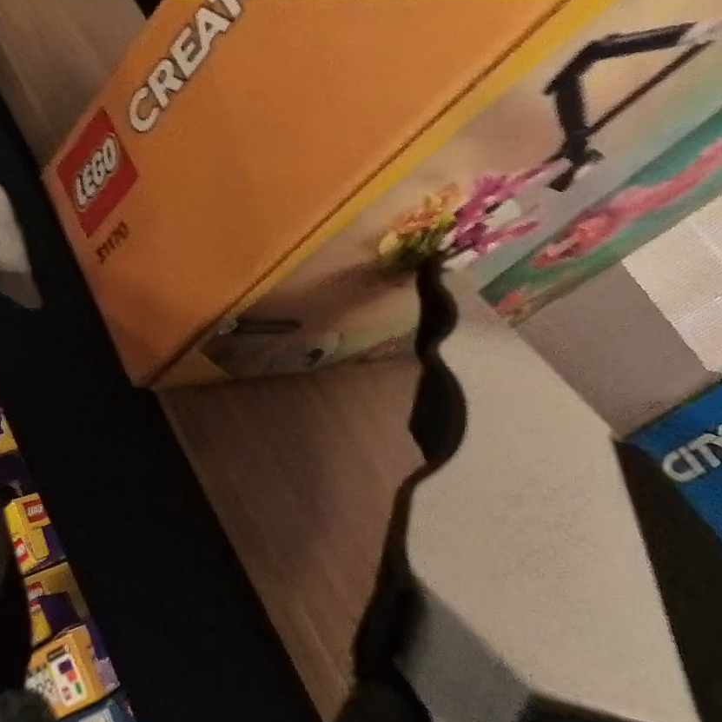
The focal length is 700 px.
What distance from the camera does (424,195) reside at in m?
0.128

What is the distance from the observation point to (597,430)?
99 millimetres

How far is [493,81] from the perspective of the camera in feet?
0.342

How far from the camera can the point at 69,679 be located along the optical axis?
1.442 ft

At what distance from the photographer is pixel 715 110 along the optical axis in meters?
0.170

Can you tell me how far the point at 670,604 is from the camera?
3.08 inches

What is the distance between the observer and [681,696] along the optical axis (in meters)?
0.070

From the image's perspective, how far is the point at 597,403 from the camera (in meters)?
0.400

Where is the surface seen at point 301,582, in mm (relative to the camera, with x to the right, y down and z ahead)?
(-14, 45, 147)

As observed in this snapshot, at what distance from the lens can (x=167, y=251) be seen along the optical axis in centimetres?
13.1
